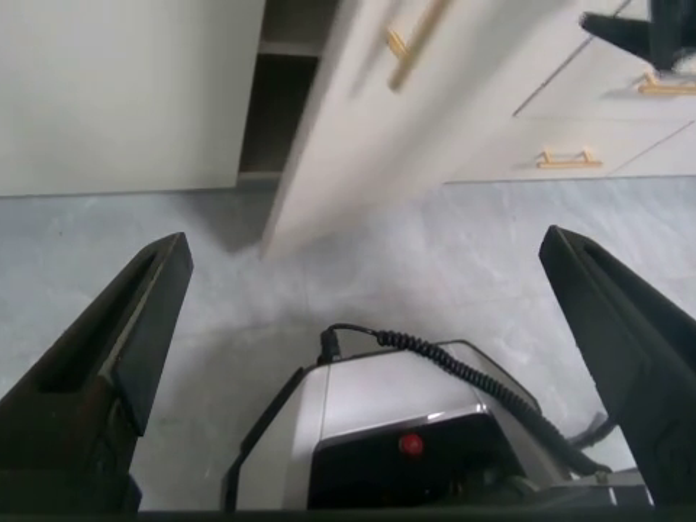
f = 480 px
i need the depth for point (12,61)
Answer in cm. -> It's about 45 cm away.
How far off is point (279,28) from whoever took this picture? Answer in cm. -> Somewhere near 53 cm.
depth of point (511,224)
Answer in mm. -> 1096 mm or so.
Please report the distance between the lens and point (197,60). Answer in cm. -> It's 50 cm away.
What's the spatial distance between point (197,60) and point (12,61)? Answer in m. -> Straight line: 0.17 m.
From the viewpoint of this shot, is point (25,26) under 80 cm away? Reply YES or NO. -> YES
